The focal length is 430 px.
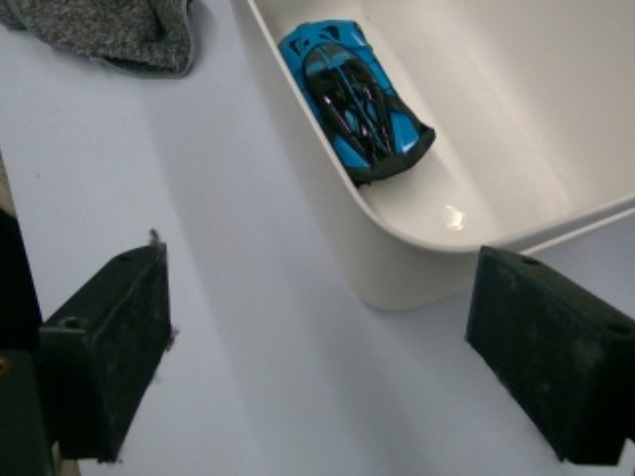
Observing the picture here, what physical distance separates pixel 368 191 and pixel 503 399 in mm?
152

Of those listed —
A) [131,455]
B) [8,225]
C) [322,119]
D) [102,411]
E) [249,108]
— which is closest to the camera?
[102,411]

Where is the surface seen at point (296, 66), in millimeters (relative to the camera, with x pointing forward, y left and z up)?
(311, 16, 124)

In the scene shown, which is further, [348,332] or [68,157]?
[68,157]

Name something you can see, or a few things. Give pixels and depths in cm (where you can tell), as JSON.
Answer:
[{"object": "tub", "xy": [413, 252]}, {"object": "small blue toy car", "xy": [354, 100], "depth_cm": 28.7}, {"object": "hat", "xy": [106, 34], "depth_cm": 31.1}, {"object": "bare worktop", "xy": [235, 328], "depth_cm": 27.5}]

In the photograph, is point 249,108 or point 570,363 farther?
point 249,108

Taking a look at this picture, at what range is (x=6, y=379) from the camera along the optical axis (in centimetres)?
5.8

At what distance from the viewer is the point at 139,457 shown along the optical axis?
0.815 ft

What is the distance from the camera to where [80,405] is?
0.213 feet

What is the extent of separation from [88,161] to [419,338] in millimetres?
271

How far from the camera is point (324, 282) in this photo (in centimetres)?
28.4

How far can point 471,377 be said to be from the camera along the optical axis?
262 mm

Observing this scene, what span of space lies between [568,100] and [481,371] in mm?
184

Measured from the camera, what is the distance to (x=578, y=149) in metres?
0.295

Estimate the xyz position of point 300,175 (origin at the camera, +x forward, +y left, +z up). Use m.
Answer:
(0.307, 0.013, 0.044)

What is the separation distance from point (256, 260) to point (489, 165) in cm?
17.2

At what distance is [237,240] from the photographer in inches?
11.61

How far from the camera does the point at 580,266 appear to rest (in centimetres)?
28.7
